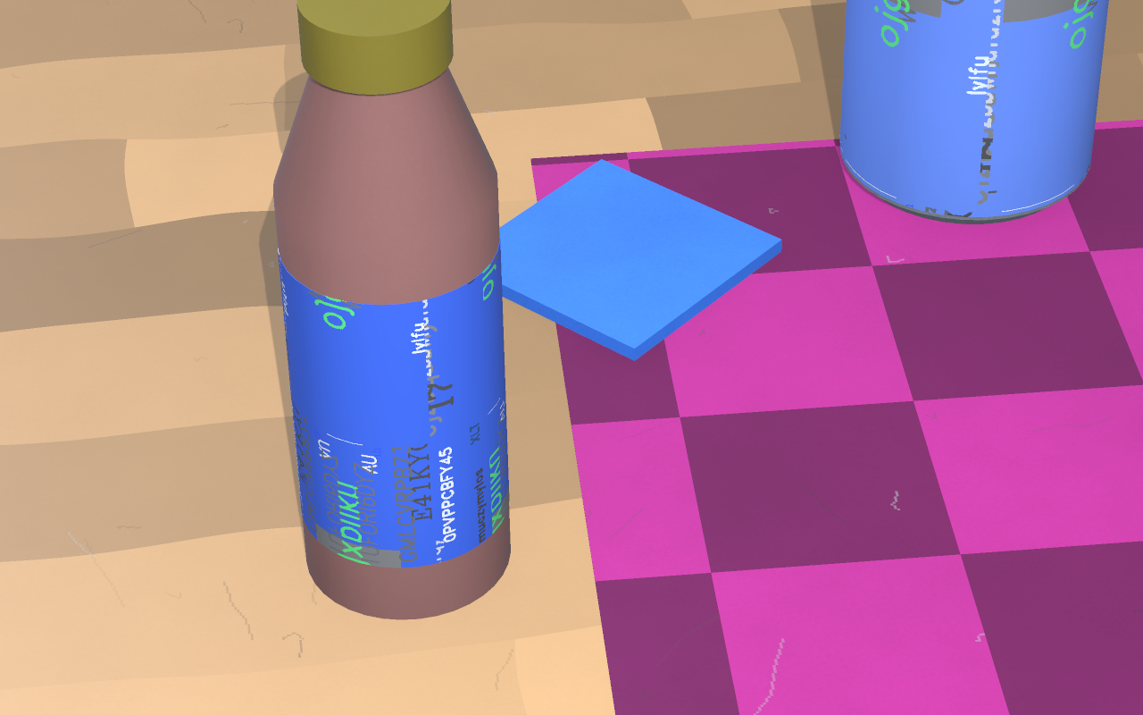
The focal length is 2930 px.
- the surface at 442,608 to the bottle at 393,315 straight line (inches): 3
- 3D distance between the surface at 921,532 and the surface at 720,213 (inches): 5
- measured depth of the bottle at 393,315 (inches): 23
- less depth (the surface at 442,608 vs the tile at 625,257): surface at 442,608
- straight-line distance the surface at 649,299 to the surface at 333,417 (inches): 5
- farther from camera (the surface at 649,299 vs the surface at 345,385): surface at 649,299
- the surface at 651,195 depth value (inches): 30
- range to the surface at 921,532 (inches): 26
